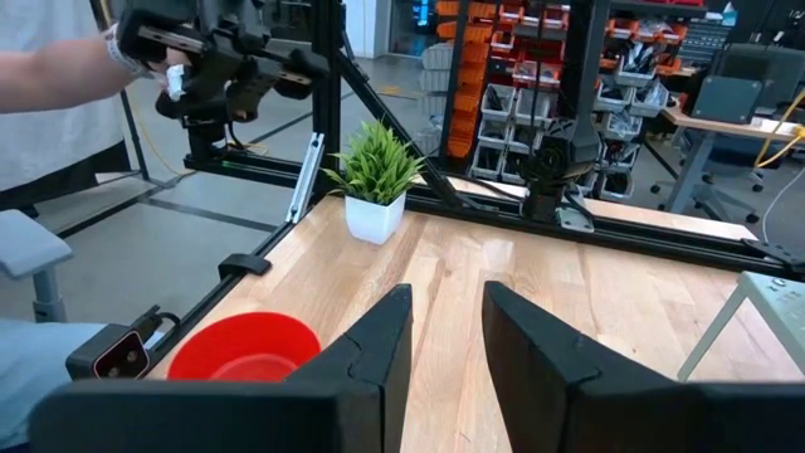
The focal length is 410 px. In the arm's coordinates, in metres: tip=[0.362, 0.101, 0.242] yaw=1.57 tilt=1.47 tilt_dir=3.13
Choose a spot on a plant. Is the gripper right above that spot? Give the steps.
Plant: at (381, 170)
Spot straight below the gripper: below the picture
Offset right in the picture ≈ -0.031 m
Offset up in the picture ≈ 0.407 m
Picture right, in the arm's axes = (cos(yaw), sin(yaw)) = (cos(1.57), sin(1.57)) = (0.001, 1.000)
Picture up, in the arm's axes = (-sin(yaw), cos(yaw)) = (-1.000, 0.001)
Move = offset right × picture right + offset up × picture up = -0.031 × (0.001, 1.000) + 0.407 × (-1.000, 0.001) = (-0.407, -0.031) m
Goal = tip + move = (0.362, 0.101) + (-0.407, -0.031) = (-0.045, 0.070) m
Distance to move = √((-0.407)² + (-0.031)²) = 0.408 m
Lined up (within 0.02 m)? 0.408 ≥ 0.02, so no
